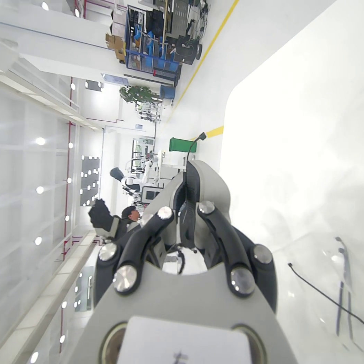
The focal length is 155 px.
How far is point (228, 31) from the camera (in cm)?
196.6
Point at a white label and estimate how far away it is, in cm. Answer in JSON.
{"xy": [181, 340], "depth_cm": 4.2}
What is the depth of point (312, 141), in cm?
21.3
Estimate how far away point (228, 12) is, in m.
1.984
